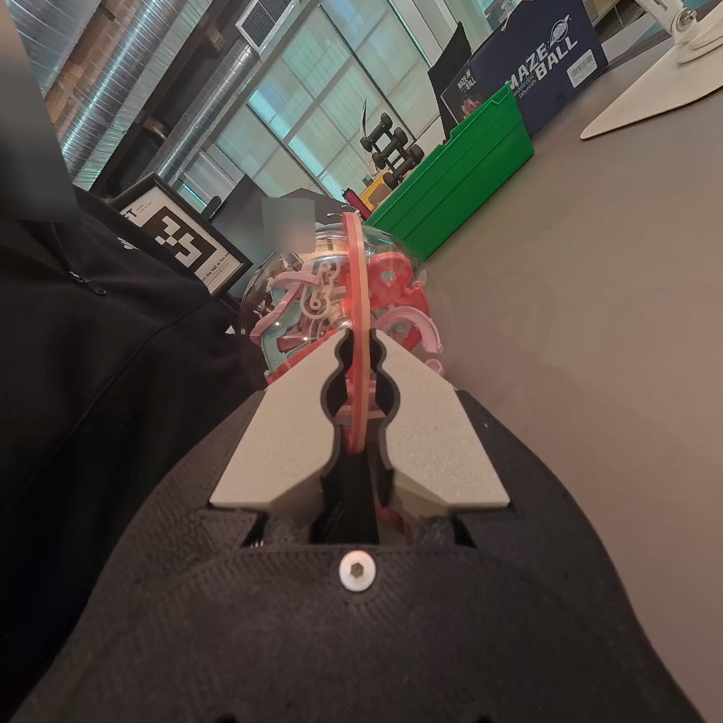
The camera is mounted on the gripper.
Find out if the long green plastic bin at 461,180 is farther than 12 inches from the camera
Yes.
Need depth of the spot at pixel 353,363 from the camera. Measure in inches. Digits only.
5.6
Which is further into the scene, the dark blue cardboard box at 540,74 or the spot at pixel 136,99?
spot at pixel 136,99
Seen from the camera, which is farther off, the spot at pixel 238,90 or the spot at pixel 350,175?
spot at pixel 350,175
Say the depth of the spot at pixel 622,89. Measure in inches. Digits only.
15.3
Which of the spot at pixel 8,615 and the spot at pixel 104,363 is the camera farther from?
spot at pixel 104,363
